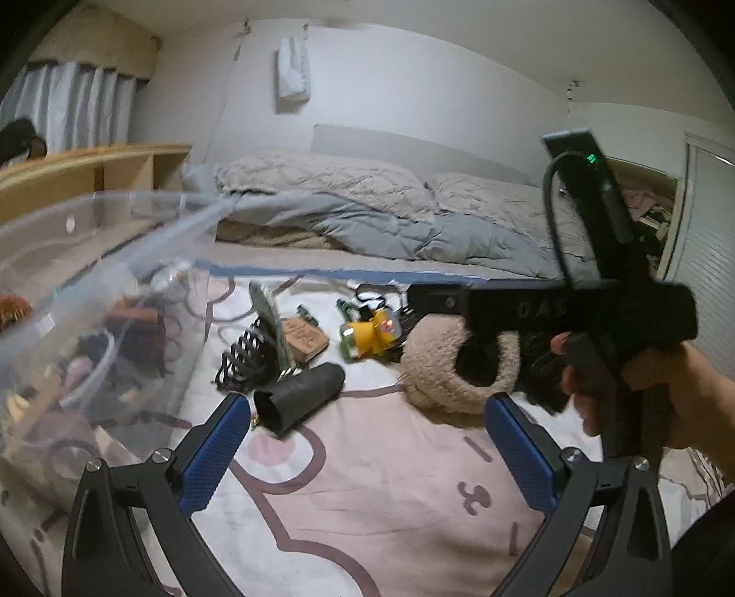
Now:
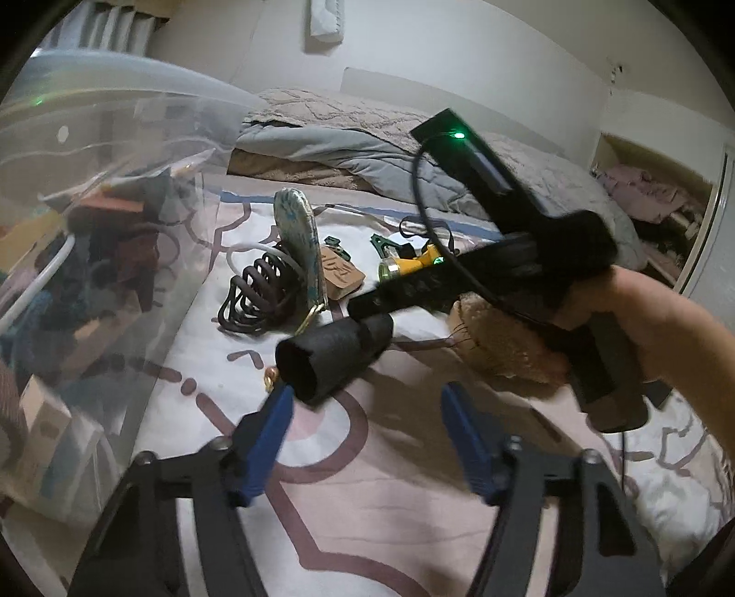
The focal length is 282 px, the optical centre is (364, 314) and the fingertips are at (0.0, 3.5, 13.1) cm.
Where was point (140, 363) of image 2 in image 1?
[162, 417]
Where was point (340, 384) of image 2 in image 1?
[301, 421]
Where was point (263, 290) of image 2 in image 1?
[246, 360]
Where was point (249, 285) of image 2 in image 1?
[236, 357]
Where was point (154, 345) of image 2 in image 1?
[171, 403]
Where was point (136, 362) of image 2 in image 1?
[159, 416]
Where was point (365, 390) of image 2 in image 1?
[323, 426]
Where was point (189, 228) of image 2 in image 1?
[186, 305]
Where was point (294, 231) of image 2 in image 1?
[266, 314]
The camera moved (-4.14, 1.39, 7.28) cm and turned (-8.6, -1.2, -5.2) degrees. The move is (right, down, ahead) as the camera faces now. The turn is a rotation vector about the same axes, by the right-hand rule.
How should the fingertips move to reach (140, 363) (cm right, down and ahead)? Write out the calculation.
Same point in image 1: (162, 417)
Lens distortion: too large to triangulate
Depth ≈ 14.0 cm
Right of the camera ≈ -14.7 cm
Down from the camera ≈ 3.3 cm
Offset = (right, down, depth) − fingertips = (-14.7, 3.3, 14.0) − (0.0, 3.5, 13.1) = (-14.7, -0.2, 0.9) cm
Would closing now pinch that exact spot? no
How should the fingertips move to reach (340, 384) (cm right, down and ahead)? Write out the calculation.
Same point in image 1: (301, 421)
Lens distortion: too large to triangulate
Depth ≈ 20.2 cm
Right of the camera ≈ -1.7 cm
Down from the camera ≈ 5.2 cm
Offset = (right, down, depth) − fingertips = (-1.7, 5.2, 20.2) − (0.0, 3.5, 13.1) = (-1.7, 1.7, 7.1) cm
Would closing now pinch that exact spot? no
